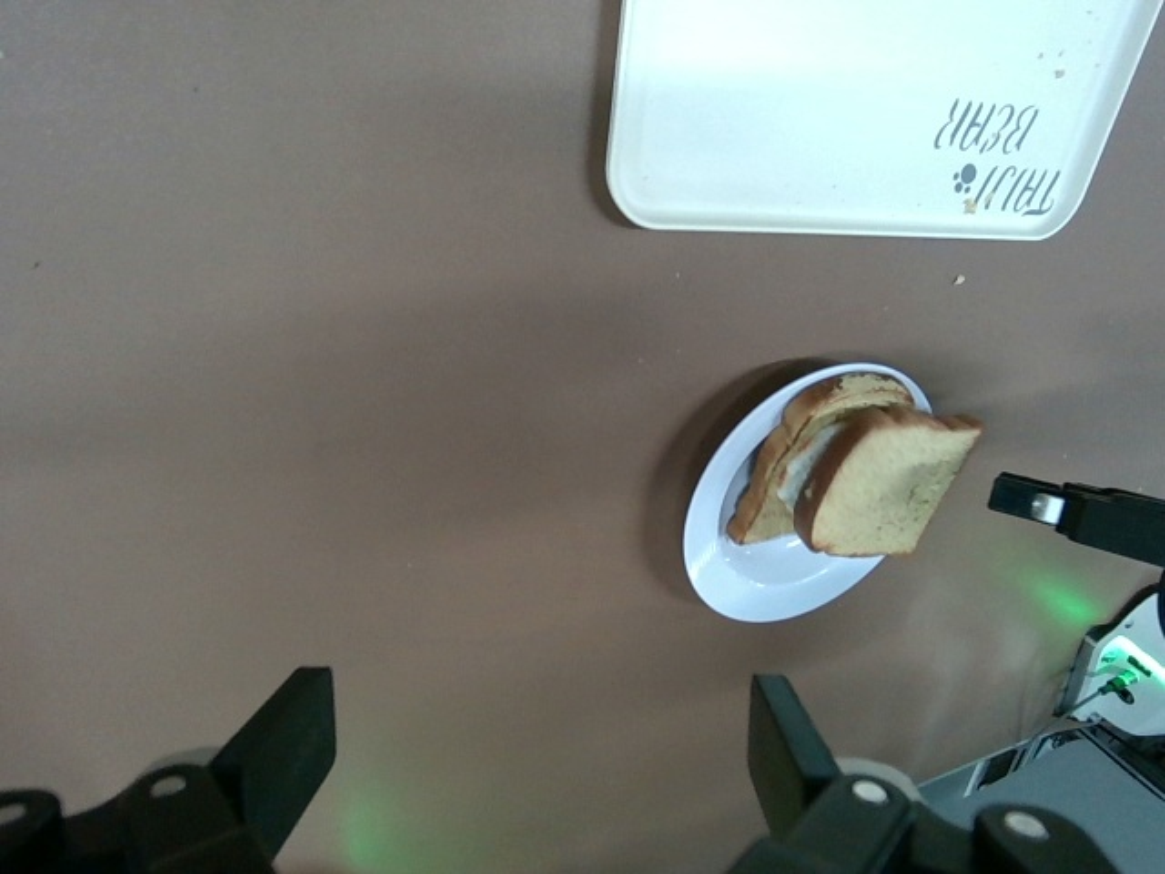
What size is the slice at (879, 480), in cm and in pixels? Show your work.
True size ≈ 11.0 cm
Edge pixels: (837, 553), (919, 412)
Size in the image = √((919 - 837)² + (553 - 412)²) = 163 px
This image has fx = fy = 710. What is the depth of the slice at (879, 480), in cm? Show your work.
Depth = focal length · true size / size in the image = 710 · 11.0 / 163 = 47.9 cm
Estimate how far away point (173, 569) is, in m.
0.40
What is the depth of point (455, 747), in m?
0.55
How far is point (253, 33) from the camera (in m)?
0.30
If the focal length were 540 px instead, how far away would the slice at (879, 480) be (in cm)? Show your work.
Depth = focal length · true size / size in the image = 540 · 11.0 / 163 = 36.4 cm
